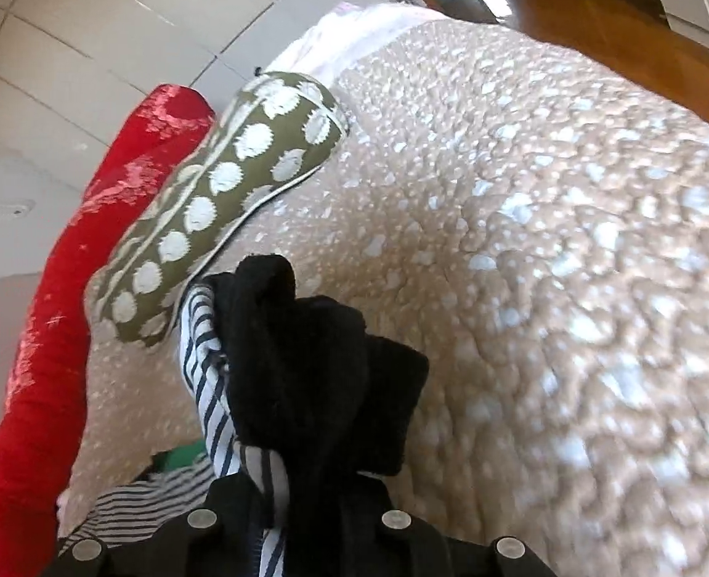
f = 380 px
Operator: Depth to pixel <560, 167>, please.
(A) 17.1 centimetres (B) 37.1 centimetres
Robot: (A) 17.1 centimetres
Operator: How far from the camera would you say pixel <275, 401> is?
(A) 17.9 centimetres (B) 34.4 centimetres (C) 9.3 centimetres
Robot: (C) 9.3 centimetres
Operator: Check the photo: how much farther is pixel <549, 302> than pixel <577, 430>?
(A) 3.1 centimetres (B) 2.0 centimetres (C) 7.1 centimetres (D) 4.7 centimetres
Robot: (A) 3.1 centimetres
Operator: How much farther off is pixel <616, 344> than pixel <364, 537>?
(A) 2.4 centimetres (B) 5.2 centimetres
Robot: (B) 5.2 centimetres
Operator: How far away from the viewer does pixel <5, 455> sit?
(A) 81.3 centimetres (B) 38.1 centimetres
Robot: (B) 38.1 centimetres
